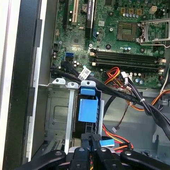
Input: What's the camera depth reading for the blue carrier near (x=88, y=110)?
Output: 6.4 inches
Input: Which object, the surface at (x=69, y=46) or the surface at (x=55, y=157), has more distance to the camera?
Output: The surface at (x=69, y=46)
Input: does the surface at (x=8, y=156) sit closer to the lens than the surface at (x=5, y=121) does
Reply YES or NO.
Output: YES
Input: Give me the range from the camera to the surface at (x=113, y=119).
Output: 12.6 inches
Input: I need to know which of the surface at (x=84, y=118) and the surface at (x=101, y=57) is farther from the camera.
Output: The surface at (x=101, y=57)
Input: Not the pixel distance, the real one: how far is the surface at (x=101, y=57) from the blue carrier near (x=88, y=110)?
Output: 6.5 inches
